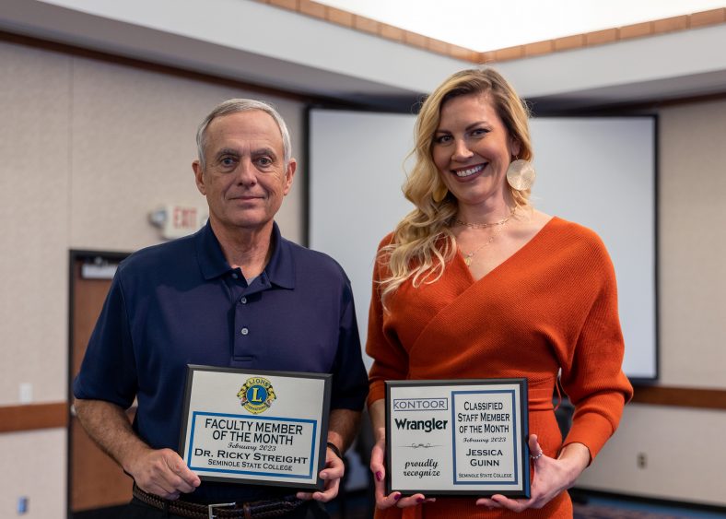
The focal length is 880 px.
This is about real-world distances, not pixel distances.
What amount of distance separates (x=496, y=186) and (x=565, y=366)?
0.47 metres

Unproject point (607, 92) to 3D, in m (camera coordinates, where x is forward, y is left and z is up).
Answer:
(7.05, -1.97, 1.34)

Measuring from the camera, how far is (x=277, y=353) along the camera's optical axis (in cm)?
202

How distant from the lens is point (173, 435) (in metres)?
1.99

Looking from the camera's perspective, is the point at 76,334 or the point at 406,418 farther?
the point at 76,334

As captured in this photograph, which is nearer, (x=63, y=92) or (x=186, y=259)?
(x=186, y=259)

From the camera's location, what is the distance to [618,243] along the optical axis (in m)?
7.34

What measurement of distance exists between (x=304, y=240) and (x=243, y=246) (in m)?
5.10

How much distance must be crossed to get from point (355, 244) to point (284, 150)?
5.01 m

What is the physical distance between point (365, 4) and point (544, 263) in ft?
15.8

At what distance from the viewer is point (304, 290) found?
2127mm

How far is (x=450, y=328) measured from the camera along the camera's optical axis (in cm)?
203

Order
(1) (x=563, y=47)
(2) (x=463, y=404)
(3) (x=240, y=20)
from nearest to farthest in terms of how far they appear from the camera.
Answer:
(2) (x=463, y=404), (3) (x=240, y=20), (1) (x=563, y=47)

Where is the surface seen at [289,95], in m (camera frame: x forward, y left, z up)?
(7.07, 0.59, 1.32)

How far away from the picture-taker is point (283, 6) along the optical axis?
18.9 feet

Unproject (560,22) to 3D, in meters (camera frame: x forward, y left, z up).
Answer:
(7.09, -1.60, 1.91)

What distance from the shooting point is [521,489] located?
74.3 inches

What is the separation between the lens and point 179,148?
6.41m

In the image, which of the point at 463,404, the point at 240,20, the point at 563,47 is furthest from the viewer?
the point at 563,47

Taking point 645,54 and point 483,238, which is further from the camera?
point 645,54

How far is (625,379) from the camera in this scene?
2.16 m

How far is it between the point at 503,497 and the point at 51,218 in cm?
449

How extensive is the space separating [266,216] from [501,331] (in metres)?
0.60
